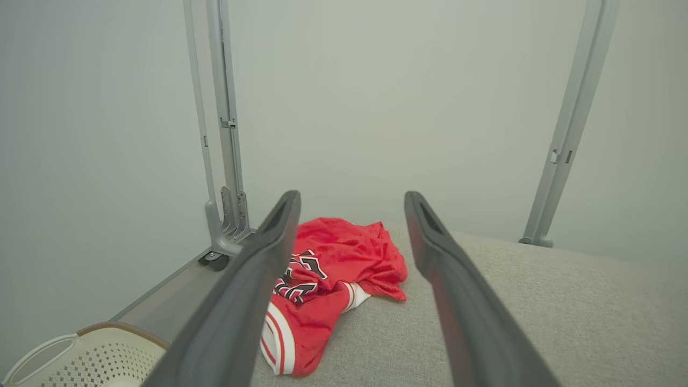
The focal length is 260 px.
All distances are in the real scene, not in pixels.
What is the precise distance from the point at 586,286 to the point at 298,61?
2.723 ft

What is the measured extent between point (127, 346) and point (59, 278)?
0.194 metres

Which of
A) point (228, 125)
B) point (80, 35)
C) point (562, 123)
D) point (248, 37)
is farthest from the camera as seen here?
point (228, 125)

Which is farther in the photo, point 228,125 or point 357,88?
point 228,125

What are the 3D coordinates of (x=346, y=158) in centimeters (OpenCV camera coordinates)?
(0.9, -8.6, 84.3)

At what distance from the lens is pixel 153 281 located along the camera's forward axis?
71.4cm

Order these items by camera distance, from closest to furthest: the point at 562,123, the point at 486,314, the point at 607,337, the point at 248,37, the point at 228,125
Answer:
1. the point at 486,314
2. the point at 607,337
3. the point at 562,123
4. the point at 248,37
5. the point at 228,125

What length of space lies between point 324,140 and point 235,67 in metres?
0.378

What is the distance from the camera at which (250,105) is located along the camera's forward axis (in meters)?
0.881

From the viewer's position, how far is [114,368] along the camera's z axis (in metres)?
0.534

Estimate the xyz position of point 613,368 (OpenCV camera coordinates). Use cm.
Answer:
(28.0, 19.2, 25.2)

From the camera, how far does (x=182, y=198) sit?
0.771 meters

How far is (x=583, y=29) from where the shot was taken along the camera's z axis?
576 mm

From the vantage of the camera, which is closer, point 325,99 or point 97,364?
point 97,364

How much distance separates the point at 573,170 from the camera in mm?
682

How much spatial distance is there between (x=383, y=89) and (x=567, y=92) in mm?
452

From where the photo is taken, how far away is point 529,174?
27.64 inches

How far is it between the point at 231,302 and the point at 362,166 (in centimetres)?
78.4

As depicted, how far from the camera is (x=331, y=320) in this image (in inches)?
11.06

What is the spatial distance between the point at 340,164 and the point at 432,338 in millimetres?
623

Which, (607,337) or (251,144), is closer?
(607,337)

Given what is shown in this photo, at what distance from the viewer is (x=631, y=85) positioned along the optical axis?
58.6 cm

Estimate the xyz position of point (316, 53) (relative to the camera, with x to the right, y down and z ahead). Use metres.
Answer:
(-0.080, -0.385, 0.763)
